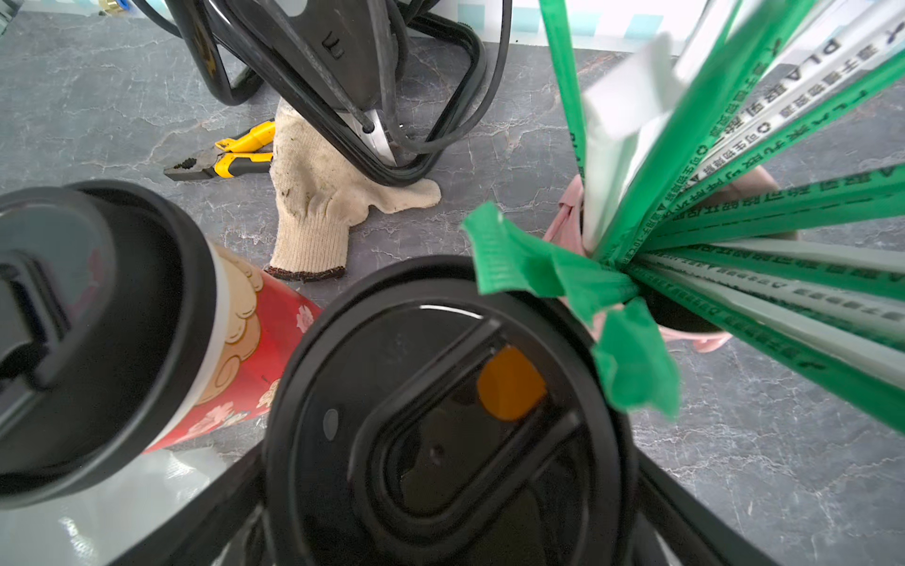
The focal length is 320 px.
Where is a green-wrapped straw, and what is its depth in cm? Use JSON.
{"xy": [689, 227], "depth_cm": 16.8}
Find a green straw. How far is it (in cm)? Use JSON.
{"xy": [557, 32], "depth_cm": 11.0}
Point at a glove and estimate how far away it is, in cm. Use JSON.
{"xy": [325, 193], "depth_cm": 28.7}
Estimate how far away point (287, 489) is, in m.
0.074
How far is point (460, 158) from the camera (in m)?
0.301
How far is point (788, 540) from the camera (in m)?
0.202
